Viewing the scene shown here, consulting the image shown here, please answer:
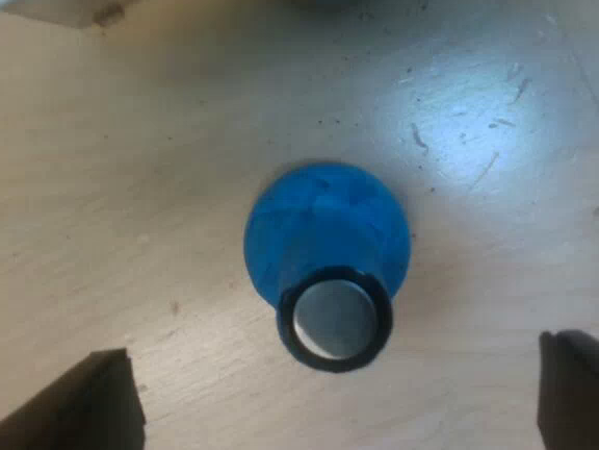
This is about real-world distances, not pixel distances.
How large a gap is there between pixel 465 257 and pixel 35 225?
0.134 m

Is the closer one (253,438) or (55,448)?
(55,448)

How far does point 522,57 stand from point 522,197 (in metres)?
0.041

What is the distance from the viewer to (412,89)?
0.616ft

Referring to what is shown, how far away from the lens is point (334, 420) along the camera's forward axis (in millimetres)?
210

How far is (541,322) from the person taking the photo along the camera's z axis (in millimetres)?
201

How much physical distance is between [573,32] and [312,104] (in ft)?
0.256

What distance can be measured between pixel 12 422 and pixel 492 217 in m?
0.148

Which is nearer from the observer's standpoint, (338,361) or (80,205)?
(338,361)

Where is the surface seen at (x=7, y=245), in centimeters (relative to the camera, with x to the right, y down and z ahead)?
(-9.1, 0.6, 20.1)

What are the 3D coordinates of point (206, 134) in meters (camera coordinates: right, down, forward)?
(-0.028, -0.027, 0.192)

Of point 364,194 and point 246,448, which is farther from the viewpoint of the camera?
point 246,448

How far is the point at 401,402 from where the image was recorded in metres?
0.208

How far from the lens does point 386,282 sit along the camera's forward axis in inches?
7.08

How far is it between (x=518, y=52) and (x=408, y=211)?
5.6 cm

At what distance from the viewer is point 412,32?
18.5cm

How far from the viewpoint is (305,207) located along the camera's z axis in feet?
0.564

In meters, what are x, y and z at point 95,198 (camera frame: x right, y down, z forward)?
(-0.063, -0.008, 0.197)

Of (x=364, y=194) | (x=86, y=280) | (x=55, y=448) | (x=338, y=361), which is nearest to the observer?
(x=55, y=448)

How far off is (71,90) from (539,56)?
138 millimetres

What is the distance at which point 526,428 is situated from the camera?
0.683 feet

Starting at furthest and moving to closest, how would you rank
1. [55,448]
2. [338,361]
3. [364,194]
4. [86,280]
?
1. [86,280]
2. [364,194]
3. [338,361]
4. [55,448]

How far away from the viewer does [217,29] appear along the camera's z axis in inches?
7.34
